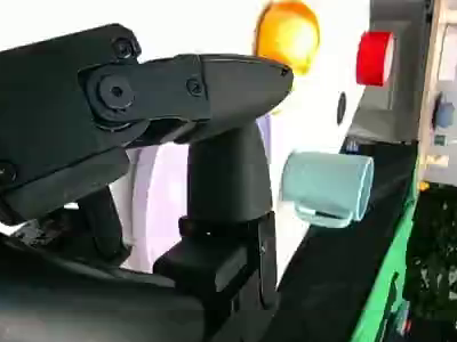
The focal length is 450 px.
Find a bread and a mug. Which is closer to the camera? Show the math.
Bread: at (289, 32), depth ≈ 39.4 cm
Mug: at (330, 187), depth ≈ 52.0 cm
Compare the depths: 39.4 < 52.0
Answer: bread
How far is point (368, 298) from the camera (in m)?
0.914
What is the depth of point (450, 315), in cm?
388.2
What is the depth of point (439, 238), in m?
4.020
